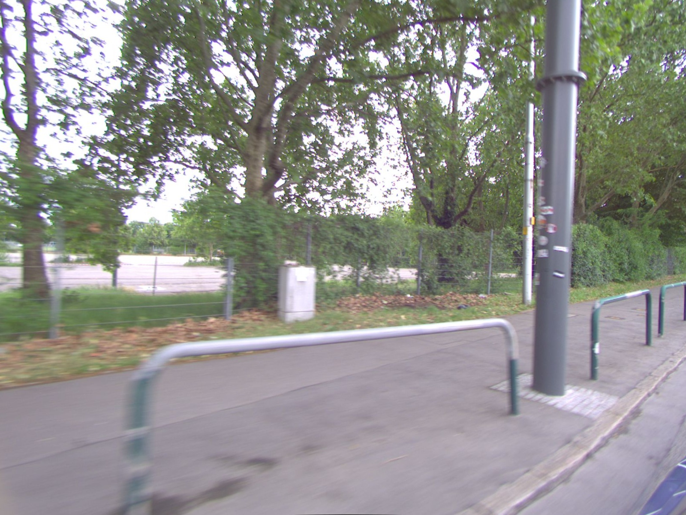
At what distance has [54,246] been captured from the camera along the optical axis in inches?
217

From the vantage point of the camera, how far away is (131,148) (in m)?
16.0

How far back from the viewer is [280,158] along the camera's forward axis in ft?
27.9

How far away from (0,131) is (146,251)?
11974 millimetres

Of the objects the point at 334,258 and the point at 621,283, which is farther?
the point at 621,283

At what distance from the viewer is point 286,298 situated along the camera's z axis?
25.7 feet

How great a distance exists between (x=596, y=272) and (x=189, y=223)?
16332 millimetres

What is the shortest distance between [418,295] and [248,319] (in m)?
6.85

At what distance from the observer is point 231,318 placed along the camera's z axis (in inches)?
290

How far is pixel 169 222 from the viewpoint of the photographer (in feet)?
21.6

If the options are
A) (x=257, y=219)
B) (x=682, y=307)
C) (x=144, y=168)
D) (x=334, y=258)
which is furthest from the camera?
(x=144, y=168)

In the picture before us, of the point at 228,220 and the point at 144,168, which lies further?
the point at 144,168

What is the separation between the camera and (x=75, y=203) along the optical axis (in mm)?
5542

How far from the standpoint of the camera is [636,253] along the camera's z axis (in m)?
21.3

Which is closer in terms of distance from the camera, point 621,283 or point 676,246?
point 621,283

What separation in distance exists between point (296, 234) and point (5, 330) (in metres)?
5.18

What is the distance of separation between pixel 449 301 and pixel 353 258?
134 inches

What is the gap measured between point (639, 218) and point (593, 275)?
1370cm

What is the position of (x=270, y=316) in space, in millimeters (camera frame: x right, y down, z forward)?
(-1345, 1045, 7910)

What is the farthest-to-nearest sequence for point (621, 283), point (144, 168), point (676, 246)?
point (676, 246), point (144, 168), point (621, 283)

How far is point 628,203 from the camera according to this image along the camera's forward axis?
29.3 meters

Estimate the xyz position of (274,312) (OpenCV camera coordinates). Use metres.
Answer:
(-1.29, 0.99, 8.02)

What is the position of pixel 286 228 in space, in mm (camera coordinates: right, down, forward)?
(-1162, -572, 8718)
